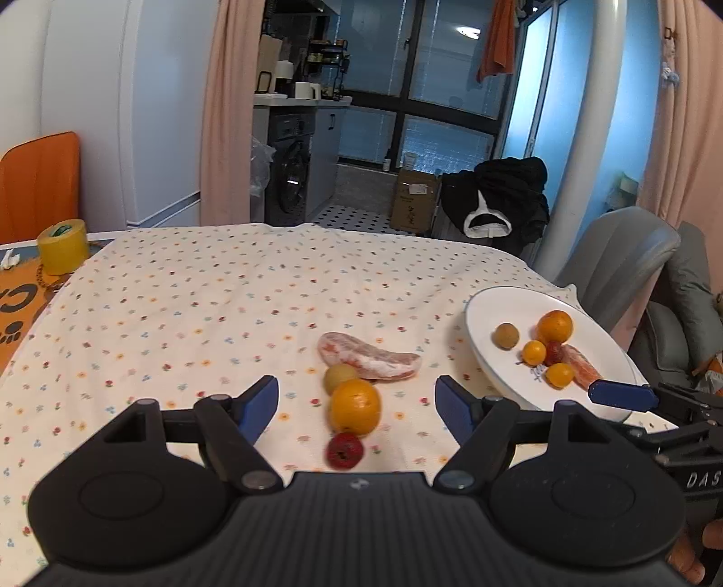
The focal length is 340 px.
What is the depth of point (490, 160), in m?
1.163
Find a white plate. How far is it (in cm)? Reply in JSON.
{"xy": [487, 311], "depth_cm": 33.8}
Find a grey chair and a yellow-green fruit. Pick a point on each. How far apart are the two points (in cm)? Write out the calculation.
Grey chair: pixel (618, 257), depth ≈ 88.6 cm
Yellow-green fruit: pixel (340, 375), depth ≈ 24.5 cm
Difference across the image ≈ 92.2 cm
Depth difference = 88.6 − 24.5 = 64.1 cm
Straight-line distance = √(difference across the image² + depth difference²) = √(92.2² + 64.1²) = 112.3 cm
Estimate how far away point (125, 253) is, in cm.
37.3
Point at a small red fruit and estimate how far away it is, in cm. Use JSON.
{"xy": [345, 450], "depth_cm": 19.6}
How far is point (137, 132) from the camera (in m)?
0.665
